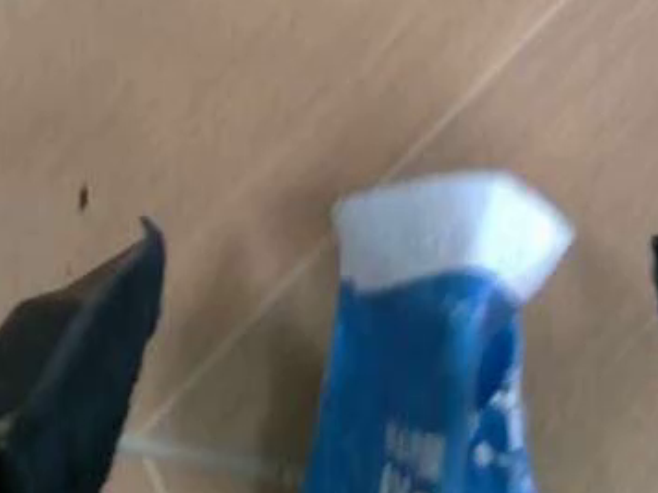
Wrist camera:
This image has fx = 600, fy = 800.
**Question:** Give the depth of the blue-white wrapper at <427, 449> relative to the camera.
**Answer:** 12.4 centimetres.

**Question:** How far is the blue-white wrapper at <427, 449> to the surface at <546, 168>?
**Answer:** 9.6 centimetres.

**Question:** Estimate the distance between the camera and the surface at <413, 434>.
**Answer:** 12.7 centimetres.

**Question:** How far from the camera would you say the surface at <492, 2> is?
**Answer:** 20.5 centimetres.

**Question:** Answer this for the image: the surface at <300, 176> closer to the camera than the surface at <381, 410>? Reply YES or NO.
**Answer:** NO.

**Question:** Between the surface at <413, 434> and the surface at <300, 176>, how far is it?
**Answer:** 9.3 centimetres.

**Question:** I'd like to know which is nearer the camera: the surface at <344, 119> or the surface at <475, 215>.
**Answer:** The surface at <475, 215>.

**Question:** i need the depth for the surface at <546, 168>
**Answer:** 18.9 centimetres.

